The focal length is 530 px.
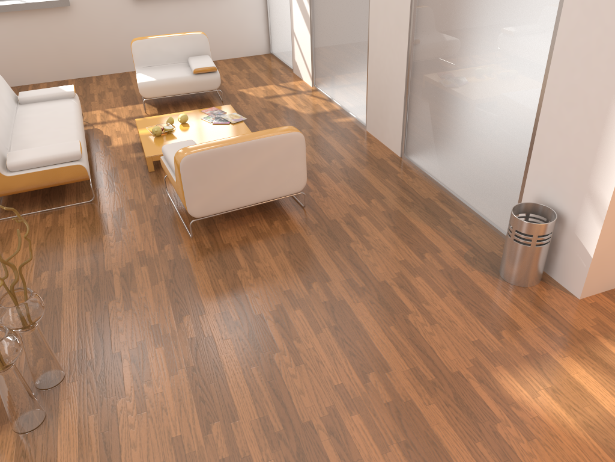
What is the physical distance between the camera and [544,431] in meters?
2.38

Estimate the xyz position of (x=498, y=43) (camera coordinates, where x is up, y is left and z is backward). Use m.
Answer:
(1.17, -1.19, -3.32)

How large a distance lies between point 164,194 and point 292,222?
46.3 inches

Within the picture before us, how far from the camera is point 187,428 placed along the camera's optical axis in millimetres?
2458

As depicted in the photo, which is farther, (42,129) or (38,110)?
(38,110)

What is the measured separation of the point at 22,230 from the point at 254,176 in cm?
181

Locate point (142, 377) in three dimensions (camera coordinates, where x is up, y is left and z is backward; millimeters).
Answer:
(-748, 846, -2724)

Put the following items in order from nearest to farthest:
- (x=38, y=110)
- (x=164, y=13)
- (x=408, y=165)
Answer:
(x=408, y=165), (x=38, y=110), (x=164, y=13)

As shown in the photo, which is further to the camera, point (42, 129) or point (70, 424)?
point (42, 129)

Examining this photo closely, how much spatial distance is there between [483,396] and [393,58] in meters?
3.03

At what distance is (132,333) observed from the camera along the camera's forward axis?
300 centimetres

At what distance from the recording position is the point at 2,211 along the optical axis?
13.9ft

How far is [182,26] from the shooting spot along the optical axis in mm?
7425

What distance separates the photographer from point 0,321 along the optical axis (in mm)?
2402

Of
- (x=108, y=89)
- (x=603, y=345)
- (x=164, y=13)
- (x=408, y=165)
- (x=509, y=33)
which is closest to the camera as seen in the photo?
(x=603, y=345)

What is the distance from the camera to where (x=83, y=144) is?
14.9 feet

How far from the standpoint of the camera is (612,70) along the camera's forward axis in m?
2.58

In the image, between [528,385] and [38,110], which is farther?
[38,110]

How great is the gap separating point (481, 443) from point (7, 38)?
7.21 meters

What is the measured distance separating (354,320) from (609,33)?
1933 millimetres

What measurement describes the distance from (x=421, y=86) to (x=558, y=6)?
150 cm

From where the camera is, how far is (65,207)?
4253mm

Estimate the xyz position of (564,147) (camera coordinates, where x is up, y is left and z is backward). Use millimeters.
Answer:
(467, -1434, -2969)
